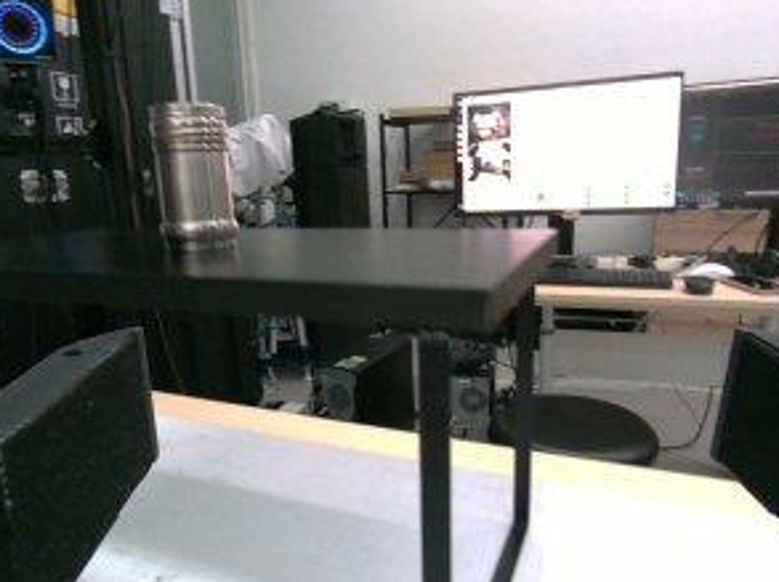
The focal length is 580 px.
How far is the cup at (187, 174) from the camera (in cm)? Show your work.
Real size ≈ 3.8 cm
Edge pixels: (159, 177), (231, 171)
Size in pixels = √((231 - 159)² + (177 - 171)²) = 72 px
Distance = focal length · real size / size in pixels = 580 · 3.8 / 72 = 30.6 cm
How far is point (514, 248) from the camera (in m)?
0.29
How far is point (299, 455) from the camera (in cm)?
53.8
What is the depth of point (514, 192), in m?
1.68
